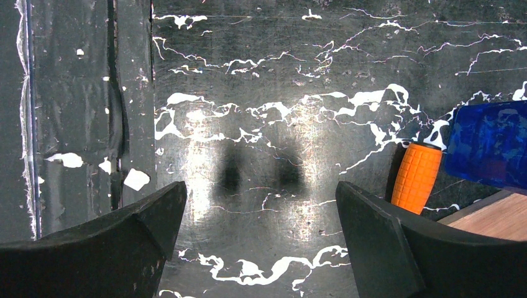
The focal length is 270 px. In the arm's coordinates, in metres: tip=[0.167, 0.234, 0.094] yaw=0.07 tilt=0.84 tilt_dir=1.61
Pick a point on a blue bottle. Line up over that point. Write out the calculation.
Blue bottle: pixel (485, 159)
Spot straight below the gripper: (257, 171)
Offset right in the picture ≈ 0.163 m
Offset up in the picture ≈ 0.011 m
Picture right, in the arm's axes = (cos(yaw), sin(yaw)) = (cos(0.07), sin(0.07)) = (0.998, 0.070)
Picture up, in the arm's axes = (-sin(yaw), cos(yaw)) = (-0.070, 0.998)
Move = offset right × picture right + offset up × picture up = 0.163 × (0.998, 0.070) + 0.011 × (-0.070, 0.998) = (0.162, 0.022) m
Goal = tip + move = (0.167, 0.234) + (0.162, 0.022) = (0.329, 0.256) m
Length of the move = √(0.162² + 0.022²) = 0.163 m
Lined up to begin with (within 0.02 m)? 0.163 ≥ 0.02, so no
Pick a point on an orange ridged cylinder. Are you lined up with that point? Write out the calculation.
Orange ridged cylinder: pixel (421, 159)
Spot straight below the gripper: (257, 171)
Offset right in the picture ≈ 0.126 m
Offset up in the picture ≈ 0.010 m
Picture right, in the arm's axes = (cos(yaw), sin(yaw)) = (cos(0.07), sin(0.07)) = (0.998, 0.070)
Picture up, in the arm's axes = (-sin(yaw), cos(yaw)) = (-0.070, 0.998)
Move = offset right × picture right + offset up × picture up = 0.126 × (0.998, 0.070) + 0.010 × (-0.070, 0.998) = (0.125, 0.019) m
Goal = tip + move = (0.167, 0.234) + (0.125, 0.019) = (0.292, 0.253) m
Length of the move = √(0.125² + 0.019²) = 0.126 m
Lined up (within 0.02 m)? 0.126 ≥ 0.02, so no
